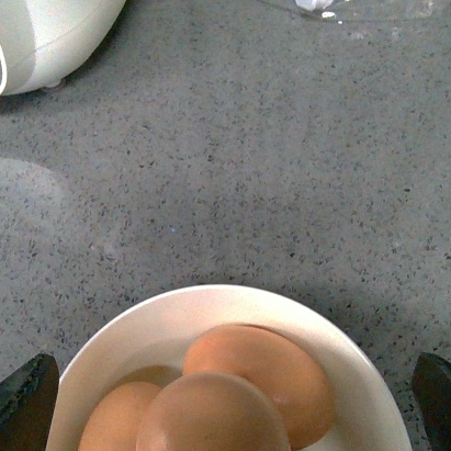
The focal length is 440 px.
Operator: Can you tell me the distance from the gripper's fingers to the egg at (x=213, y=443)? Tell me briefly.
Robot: Distance from the claw tips to the egg at (x=213, y=443) is estimated at 2.0 centimetres.
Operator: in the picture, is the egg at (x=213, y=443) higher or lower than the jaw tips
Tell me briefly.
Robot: In the picture, the egg at (x=213, y=443) appears lower than the jaw tips.
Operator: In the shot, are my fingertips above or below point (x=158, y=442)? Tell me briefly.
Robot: The fingertips appear above point (x=158, y=442) in the shot.
